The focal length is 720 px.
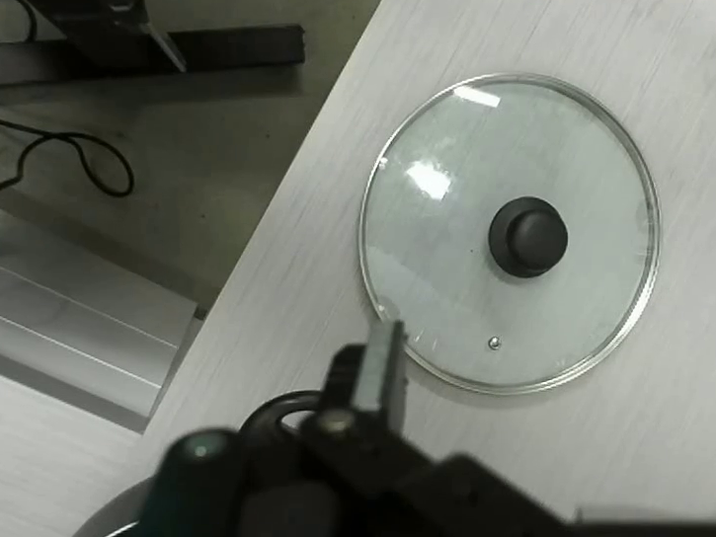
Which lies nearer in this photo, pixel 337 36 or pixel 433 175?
pixel 433 175

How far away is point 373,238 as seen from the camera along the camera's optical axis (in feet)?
1.808

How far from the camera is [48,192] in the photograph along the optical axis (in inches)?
54.70

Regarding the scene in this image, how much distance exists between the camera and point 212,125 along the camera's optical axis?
1412mm

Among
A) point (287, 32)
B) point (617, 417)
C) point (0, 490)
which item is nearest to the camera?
point (0, 490)

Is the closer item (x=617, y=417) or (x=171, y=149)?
(x=617, y=417)

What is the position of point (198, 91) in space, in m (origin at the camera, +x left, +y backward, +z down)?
(0.290, -1.405, -0.330)

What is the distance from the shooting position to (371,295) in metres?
0.549

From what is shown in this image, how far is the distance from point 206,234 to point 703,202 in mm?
1019

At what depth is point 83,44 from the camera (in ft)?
3.828

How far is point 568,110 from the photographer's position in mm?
557

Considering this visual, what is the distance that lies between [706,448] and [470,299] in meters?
0.257

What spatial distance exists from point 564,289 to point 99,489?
1.216ft

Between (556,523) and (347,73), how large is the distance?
488 millimetres

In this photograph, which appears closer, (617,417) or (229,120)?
(617,417)

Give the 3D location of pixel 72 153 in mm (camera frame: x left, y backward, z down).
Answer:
(503, -1388, -207)

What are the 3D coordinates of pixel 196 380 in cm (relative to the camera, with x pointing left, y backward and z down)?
(11.5, -54.8, 8.1)

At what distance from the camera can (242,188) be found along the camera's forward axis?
4.673ft

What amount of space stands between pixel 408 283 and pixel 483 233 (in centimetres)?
7.1

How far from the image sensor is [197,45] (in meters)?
1.367

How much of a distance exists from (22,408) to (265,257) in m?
0.187

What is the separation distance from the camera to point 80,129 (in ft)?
4.556

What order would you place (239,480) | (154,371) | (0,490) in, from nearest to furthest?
1. (239,480)
2. (0,490)
3. (154,371)
